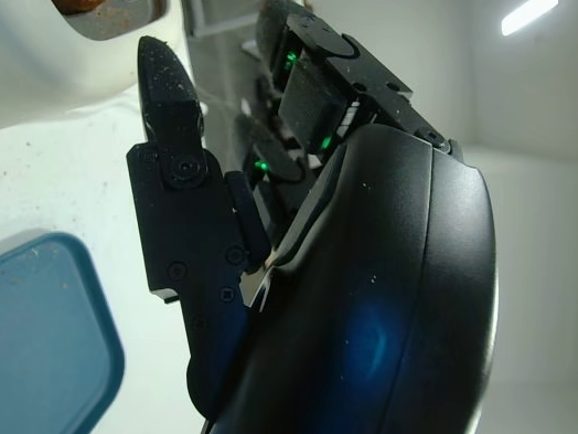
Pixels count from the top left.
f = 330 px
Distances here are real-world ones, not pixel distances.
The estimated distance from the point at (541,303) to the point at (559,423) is 1.1 m.
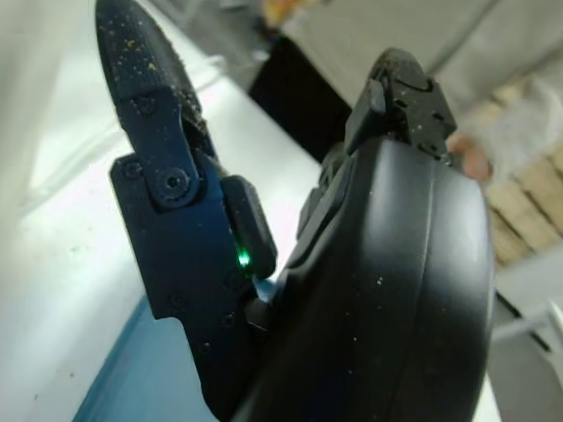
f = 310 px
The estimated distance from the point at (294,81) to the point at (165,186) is 0.5 m.
